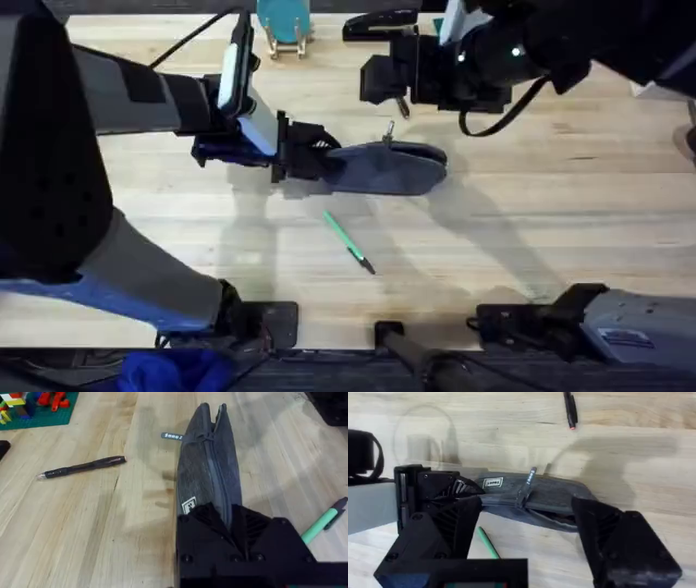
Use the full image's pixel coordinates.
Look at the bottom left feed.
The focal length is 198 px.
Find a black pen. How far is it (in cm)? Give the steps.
Location: (81, 468)
Opposite edges: (37, 476), (125, 458)
Apparent size = √((125 - 37)² + (476 - 458)²) = 90 px
Physical size ≈ 14.5 cm
Distance from the camera = focal length · physical size / apparent size = 198 · 14.5 / 90 = 31.9 cm
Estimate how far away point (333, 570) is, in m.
0.10
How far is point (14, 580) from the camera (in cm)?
23.0
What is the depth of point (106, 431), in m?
0.39
